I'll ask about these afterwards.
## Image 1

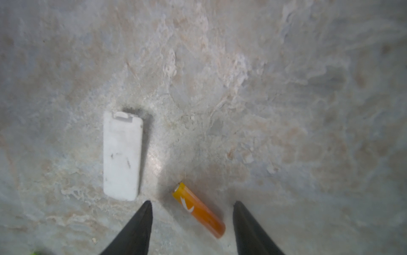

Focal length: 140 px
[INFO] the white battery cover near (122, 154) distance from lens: 0.094 metres
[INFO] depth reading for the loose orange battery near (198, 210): 0.094 metres
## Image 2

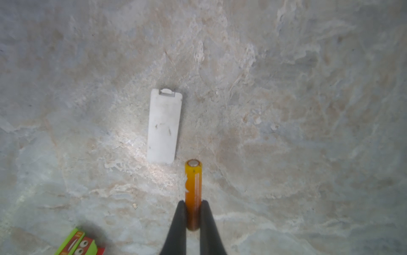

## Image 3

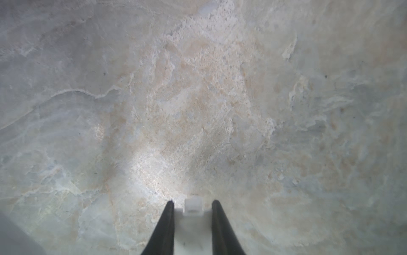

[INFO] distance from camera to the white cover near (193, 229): 0.092 metres
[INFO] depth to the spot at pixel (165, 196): 0.152 metres
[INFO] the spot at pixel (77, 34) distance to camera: 0.140 metres
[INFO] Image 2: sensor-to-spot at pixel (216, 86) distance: 0.121 metres
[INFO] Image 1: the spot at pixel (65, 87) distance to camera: 0.096 metres
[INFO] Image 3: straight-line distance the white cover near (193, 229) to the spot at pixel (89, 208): 0.127 metres
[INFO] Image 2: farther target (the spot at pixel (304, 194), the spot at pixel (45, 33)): the spot at pixel (304, 194)
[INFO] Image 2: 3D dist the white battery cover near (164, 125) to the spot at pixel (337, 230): 0.212 metres
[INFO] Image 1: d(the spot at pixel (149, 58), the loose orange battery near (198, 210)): 0.096 metres
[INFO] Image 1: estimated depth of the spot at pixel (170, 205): 0.105 metres
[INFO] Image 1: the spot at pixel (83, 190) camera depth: 0.111 metres
